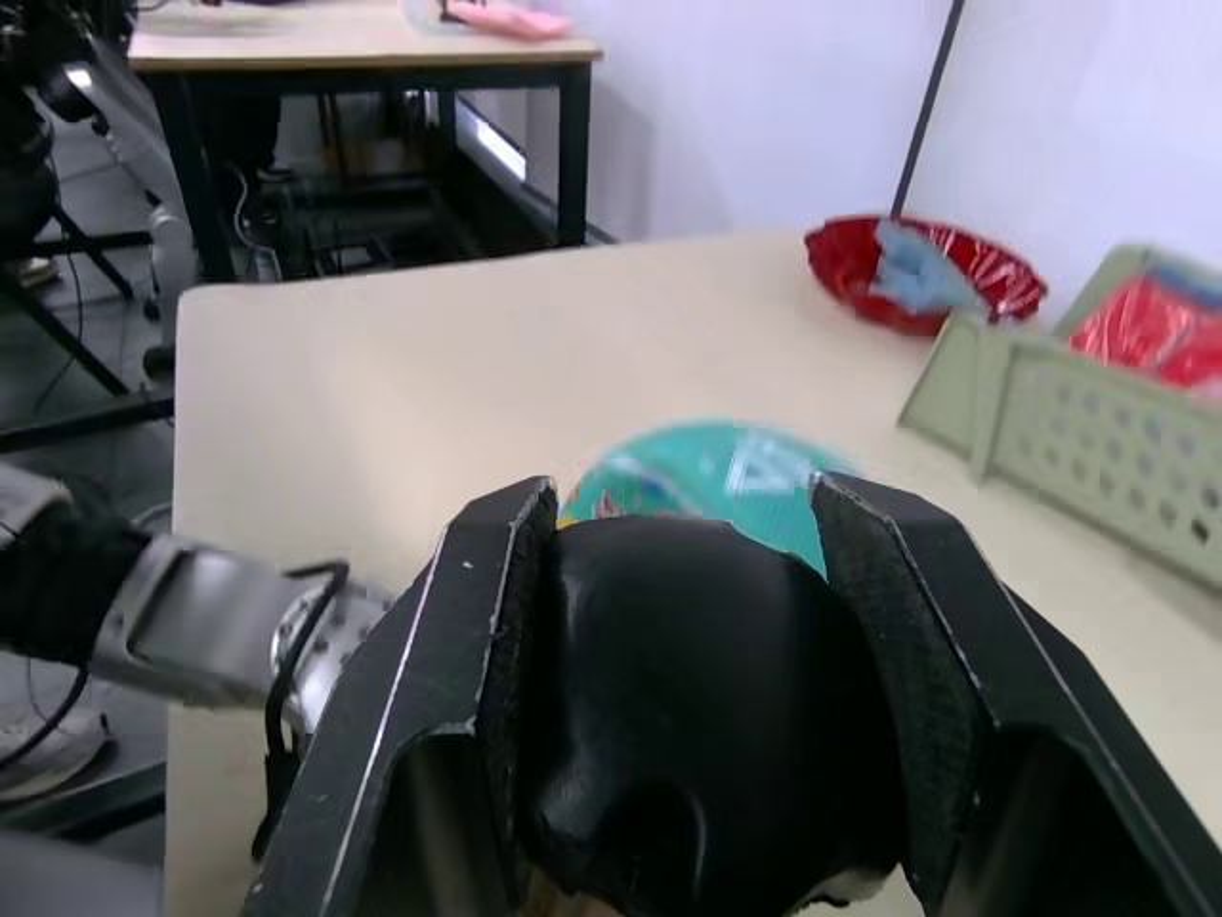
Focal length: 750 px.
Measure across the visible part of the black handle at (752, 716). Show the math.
Real size ~ 3.5 cm
Opposite edges: (535, 716), (888, 716)
Size in the image = 888 - 535 = 353 px
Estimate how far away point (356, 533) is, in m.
0.465
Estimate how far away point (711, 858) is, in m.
0.061
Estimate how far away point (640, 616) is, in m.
0.073
